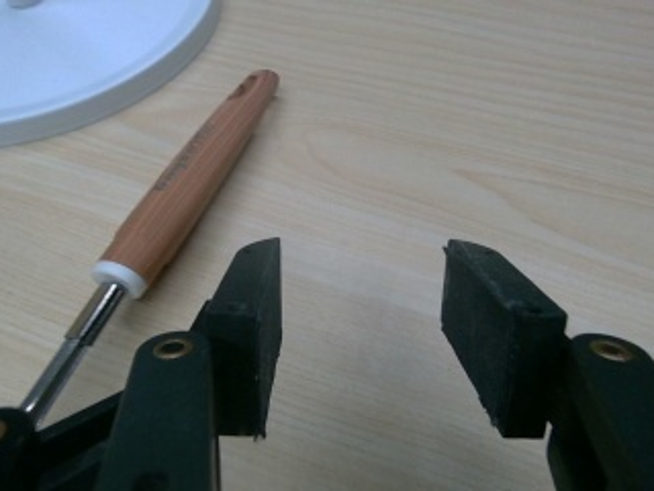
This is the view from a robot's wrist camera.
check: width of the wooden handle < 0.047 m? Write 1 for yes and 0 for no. 1
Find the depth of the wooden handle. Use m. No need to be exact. approx. 0.15 m
